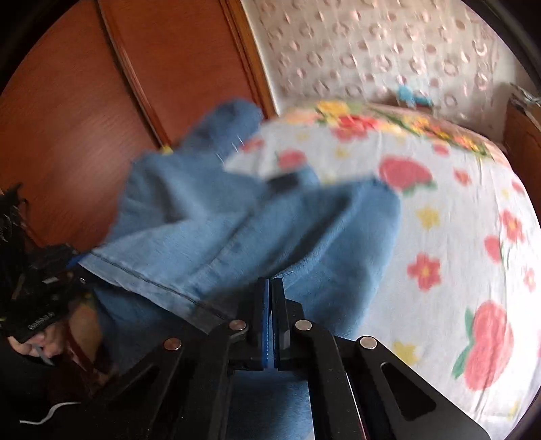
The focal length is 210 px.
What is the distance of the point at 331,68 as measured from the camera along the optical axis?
1.523 meters

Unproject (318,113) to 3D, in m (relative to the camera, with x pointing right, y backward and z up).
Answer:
(0.296, -1.138, 0.715)

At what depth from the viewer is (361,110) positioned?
1.084 meters

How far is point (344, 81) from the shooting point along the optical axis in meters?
1.570

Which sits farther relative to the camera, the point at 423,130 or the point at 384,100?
the point at 384,100

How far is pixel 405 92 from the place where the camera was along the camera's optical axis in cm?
127.9

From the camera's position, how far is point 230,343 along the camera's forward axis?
0.074 meters

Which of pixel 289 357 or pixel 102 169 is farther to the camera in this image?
pixel 102 169

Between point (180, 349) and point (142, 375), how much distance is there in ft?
0.063

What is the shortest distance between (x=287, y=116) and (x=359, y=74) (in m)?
1.036

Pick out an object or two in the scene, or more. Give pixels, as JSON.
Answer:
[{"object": "wooden wardrobe", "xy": [85, 118]}]

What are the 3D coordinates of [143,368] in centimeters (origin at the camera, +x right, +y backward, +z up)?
(-4.4, -5.4, -4.7)

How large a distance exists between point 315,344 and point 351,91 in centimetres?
220.6

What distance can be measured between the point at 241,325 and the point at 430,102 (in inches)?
81.81

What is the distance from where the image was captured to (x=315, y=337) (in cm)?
7.3

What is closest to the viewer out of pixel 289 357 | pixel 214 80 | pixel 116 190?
pixel 289 357

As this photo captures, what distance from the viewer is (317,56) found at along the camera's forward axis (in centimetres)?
147.9

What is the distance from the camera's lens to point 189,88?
0.811 metres
